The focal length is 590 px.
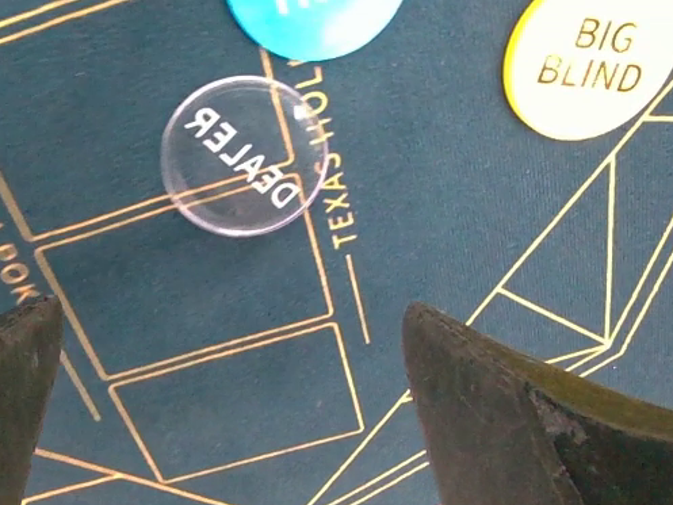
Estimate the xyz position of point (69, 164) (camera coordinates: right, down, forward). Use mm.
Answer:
(-81, -27, 167)

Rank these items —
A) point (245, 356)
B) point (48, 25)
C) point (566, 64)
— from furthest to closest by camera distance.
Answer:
point (245, 356)
point (566, 64)
point (48, 25)

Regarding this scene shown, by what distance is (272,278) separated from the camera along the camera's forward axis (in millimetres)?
203

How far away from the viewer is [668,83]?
0.654 feet

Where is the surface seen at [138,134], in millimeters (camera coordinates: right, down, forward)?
(-59, -35, 167)

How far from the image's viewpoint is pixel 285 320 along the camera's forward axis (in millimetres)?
213

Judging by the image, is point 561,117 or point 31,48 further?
point 561,117

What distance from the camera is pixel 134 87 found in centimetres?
16.0

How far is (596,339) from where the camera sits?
250 millimetres

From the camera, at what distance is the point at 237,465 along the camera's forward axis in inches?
9.72

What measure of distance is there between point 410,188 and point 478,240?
34 mm

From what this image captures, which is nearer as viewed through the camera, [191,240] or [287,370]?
[191,240]

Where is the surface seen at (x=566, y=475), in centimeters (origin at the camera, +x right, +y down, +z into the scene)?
(2.9, 2.9, 8.1)

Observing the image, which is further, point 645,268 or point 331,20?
point 645,268

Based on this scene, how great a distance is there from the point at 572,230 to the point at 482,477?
135 mm

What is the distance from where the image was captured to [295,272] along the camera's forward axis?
0.20 m

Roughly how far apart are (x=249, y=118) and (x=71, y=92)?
0.05 m

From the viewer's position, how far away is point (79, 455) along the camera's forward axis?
0.741ft

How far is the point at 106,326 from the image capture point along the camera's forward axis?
0.650 ft

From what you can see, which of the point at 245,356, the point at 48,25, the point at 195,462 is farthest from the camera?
the point at 195,462

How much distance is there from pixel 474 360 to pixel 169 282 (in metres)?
0.12

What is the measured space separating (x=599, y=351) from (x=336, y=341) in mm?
109

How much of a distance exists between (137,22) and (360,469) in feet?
0.67
